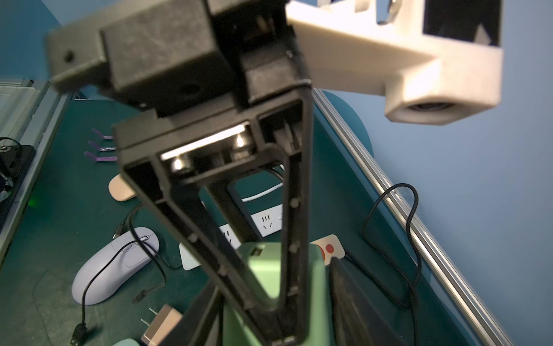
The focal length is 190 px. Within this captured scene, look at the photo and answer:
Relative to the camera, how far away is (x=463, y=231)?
1.290 feet

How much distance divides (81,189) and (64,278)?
0.498ft

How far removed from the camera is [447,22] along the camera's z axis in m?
0.065

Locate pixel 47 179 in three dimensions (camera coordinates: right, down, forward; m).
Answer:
(-0.435, 0.029, 0.367)

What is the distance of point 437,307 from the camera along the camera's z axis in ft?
1.380

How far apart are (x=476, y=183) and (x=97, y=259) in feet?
2.175

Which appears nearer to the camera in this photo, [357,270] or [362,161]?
[357,270]

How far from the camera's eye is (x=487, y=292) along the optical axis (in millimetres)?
365

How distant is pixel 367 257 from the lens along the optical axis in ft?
1.480

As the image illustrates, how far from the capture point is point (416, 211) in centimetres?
46.9

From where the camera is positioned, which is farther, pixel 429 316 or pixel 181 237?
pixel 429 316

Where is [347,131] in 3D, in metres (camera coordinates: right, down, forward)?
(0.232, -0.097, 0.633)

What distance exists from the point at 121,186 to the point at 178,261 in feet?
0.612

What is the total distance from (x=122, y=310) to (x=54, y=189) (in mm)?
254

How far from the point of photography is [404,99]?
0.072 m

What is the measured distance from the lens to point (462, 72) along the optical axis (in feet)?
0.226

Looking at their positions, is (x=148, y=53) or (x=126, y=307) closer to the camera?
(x=148, y=53)
